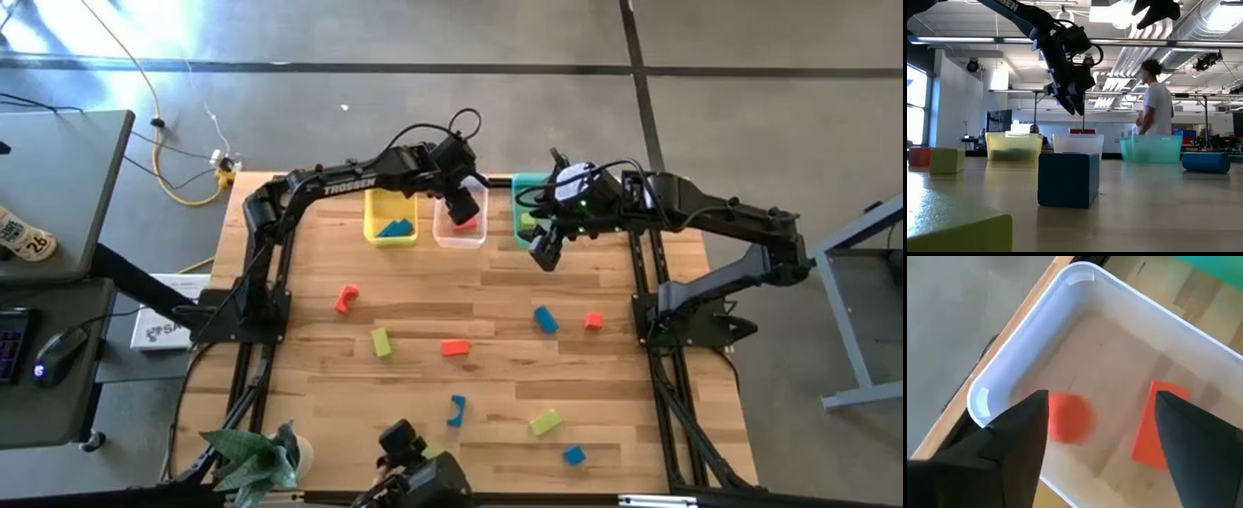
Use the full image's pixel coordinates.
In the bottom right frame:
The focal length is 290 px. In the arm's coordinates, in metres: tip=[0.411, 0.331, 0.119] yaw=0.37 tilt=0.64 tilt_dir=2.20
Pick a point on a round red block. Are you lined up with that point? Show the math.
Round red block: pixel (1071, 414)
Going straight down, the gripper lands at: (1123, 420)
Gap right in the picture ≈ -0.042 m
Gap up in the picture ≈ 0.006 m
Picture right, in the arm's axes = (cos(yaw), sin(yaw)) = (cos(0.37), sin(0.37)) = (0.932, 0.362)
Picture up, in the arm's axes = (-sin(yaw), cos(yaw)) = (-0.362, 0.932)
Move = gap right * picture right + gap up * picture up = -0.042 * (0.932, 0.362) + 0.006 * (-0.362, 0.932) = (-0.041, -0.010) m
Target = tip + move = (0.411, 0.331) + (-0.041, -0.010) = (0.370, 0.321) m
Length of the move = sqrt((-0.041)^2 + (-0.010)^2) = 0.042 m
Lined up (within 0.02 m)? 0.042 >= 0.02, so no
